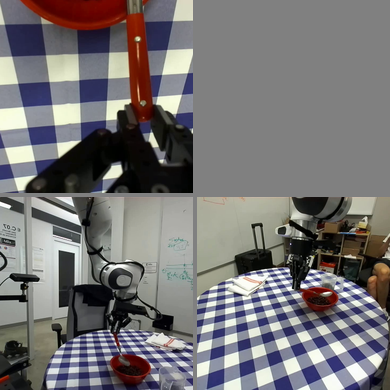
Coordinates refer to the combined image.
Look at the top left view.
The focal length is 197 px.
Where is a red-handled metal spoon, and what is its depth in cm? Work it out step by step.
Position in the image: (139, 61)
Endpoints: (128, 61), (148, 59)
Apparent span = √((148 - 128)² + (61 - 59)²) = 20 px
Physical span ≈ 1.6 cm
Depth = focal length × physical span / apparent span = 197 × 1.6 / 20 = 15.8 cm
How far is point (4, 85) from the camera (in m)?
0.28
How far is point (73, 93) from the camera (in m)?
0.30
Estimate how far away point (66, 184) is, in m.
0.08
